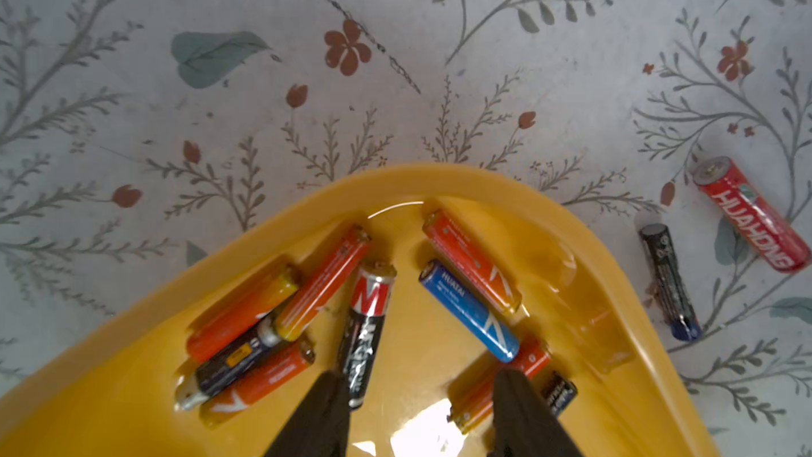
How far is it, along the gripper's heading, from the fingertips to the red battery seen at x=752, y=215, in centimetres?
Approx. 5.9 centimetres.
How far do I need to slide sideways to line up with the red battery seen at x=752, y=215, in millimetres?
Right: 120 millimetres.
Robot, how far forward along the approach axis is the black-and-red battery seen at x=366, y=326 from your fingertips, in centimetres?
Approx. 3.6 centimetres.
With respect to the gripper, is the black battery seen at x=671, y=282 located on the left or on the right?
Right.
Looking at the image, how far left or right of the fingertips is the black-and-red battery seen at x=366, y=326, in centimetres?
Left: 2.3 centimetres.
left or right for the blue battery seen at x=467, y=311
Right.
